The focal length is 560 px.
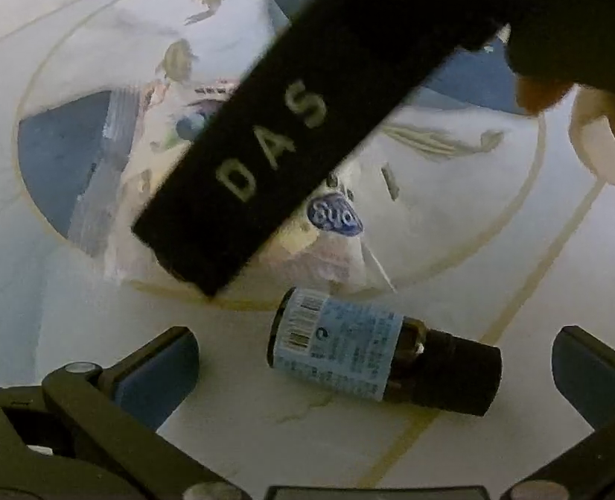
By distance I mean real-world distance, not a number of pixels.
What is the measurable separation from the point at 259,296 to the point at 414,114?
0.357ft

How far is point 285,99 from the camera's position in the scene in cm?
7.6

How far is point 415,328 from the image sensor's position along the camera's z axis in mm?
144

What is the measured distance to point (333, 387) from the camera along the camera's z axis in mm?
147

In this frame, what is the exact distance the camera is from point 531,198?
0.203 metres

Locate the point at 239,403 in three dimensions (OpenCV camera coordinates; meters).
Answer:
(-0.020, 0.044, 0.156)

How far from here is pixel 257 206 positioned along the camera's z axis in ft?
0.284

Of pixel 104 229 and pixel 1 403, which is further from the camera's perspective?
pixel 104 229

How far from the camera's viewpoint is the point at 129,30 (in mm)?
270

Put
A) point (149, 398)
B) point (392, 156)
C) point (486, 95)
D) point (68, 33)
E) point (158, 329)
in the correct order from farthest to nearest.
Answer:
1. point (68, 33)
2. point (486, 95)
3. point (392, 156)
4. point (158, 329)
5. point (149, 398)

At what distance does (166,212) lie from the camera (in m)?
0.091

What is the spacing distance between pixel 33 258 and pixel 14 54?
0.143m

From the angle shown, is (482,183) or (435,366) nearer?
(435,366)

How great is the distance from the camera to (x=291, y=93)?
0.076 metres

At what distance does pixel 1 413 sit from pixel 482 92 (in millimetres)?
232

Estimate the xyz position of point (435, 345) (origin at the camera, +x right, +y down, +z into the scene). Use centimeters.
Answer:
(3.3, 2.5, 14.1)

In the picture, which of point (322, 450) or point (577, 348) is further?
point (322, 450)

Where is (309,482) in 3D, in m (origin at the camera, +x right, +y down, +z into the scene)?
(-0.001, 0.063, 0.141)

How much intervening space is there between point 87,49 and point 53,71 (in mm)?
22

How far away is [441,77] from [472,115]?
0.094 ft

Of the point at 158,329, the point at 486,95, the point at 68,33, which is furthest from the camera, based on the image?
the point at 68,33

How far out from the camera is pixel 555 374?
0.125 metres

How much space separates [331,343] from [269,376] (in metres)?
0.028
